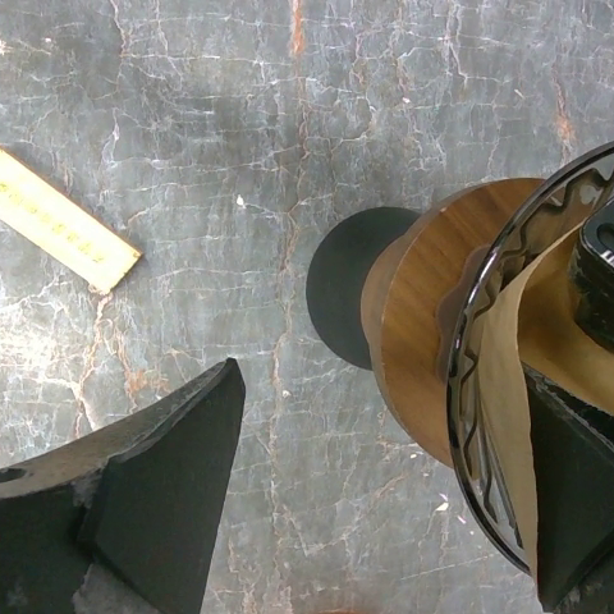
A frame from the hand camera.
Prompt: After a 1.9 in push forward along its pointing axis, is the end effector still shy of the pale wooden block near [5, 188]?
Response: Yes.

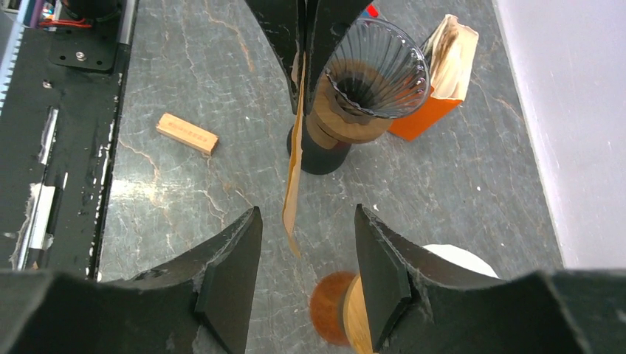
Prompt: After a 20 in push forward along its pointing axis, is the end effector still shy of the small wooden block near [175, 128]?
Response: No.

